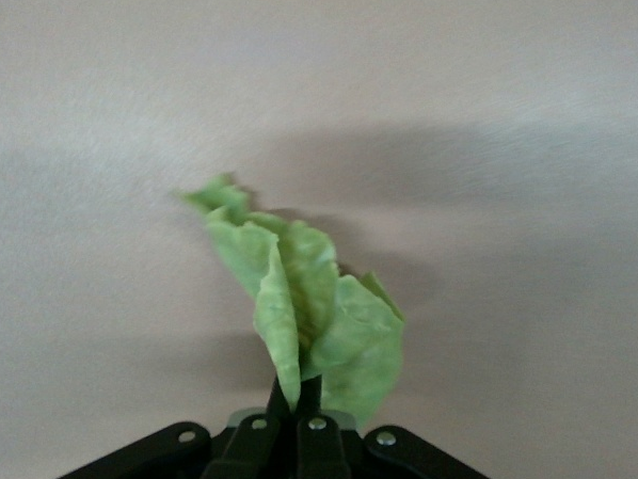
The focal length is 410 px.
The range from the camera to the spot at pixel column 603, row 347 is 0.186 meters.
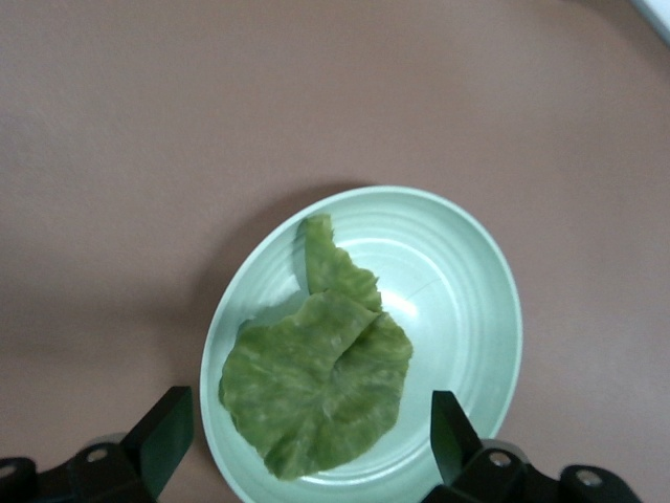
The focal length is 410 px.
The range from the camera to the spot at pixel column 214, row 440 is 0.190 meters.
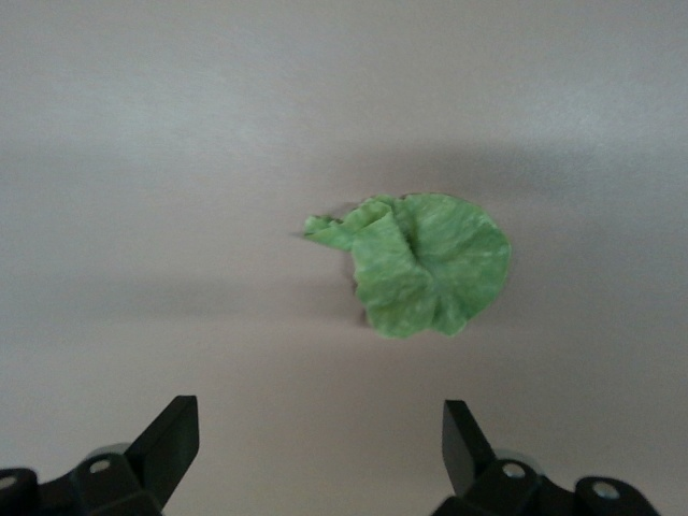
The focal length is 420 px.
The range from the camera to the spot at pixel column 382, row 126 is 0.277 meters.
